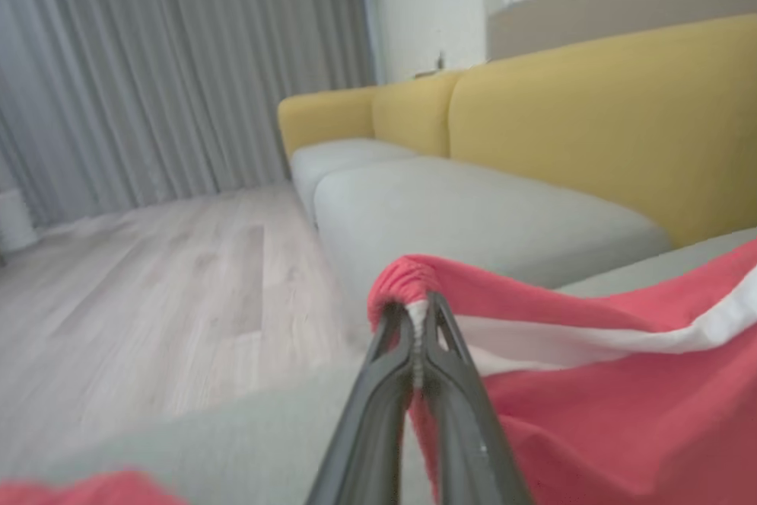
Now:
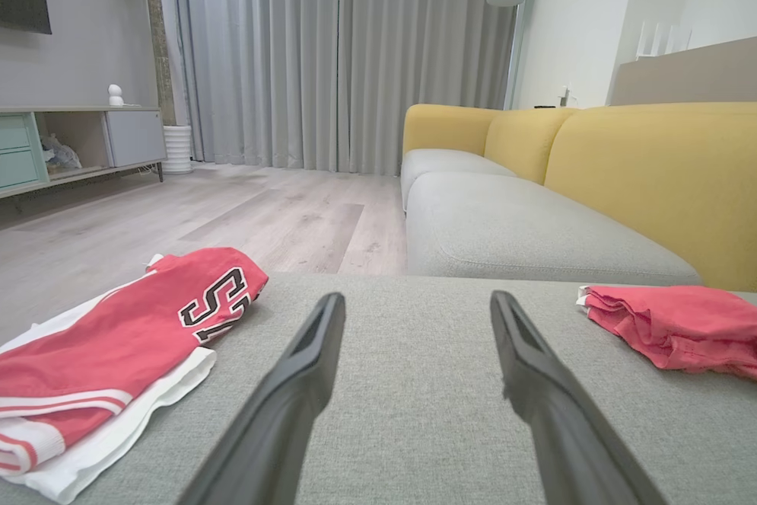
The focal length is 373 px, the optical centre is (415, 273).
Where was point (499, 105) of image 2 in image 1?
[372, 79]
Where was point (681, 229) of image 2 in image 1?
[620, 178]
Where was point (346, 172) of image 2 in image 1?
[229, 190]
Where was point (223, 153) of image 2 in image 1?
[73, 207]
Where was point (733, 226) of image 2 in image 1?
[677, 166]
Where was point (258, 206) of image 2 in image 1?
[137, 262]
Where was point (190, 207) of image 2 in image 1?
[50, 290]
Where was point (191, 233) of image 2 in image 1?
[61, 326]
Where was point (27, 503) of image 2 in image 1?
out of view
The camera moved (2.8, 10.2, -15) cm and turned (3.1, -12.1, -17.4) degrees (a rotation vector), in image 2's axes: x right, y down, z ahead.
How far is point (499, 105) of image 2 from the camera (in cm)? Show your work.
Match in image 1: (372, 79)
Lens distortion: small
With the camera's turn undone = (372, 79) rotated by (-3.1, 12.1, 17.4) degrees = (506, 109)
Disparity in x = 506 - 499 = 7 px, too small to triangulate
Depth by eye ≈ 352.5 cm
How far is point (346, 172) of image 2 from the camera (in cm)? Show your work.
Match in image 1: (229, 190)
Lens distortion: small
With the camera's turn undone = (229, 190) rotated by (-3.1, 12.1, 17.4) degrees = (347, 180)
Disparity in y = 180 - 172 = 8 px, too small to triangulate
Depth by eye ≈ 360.1 cm
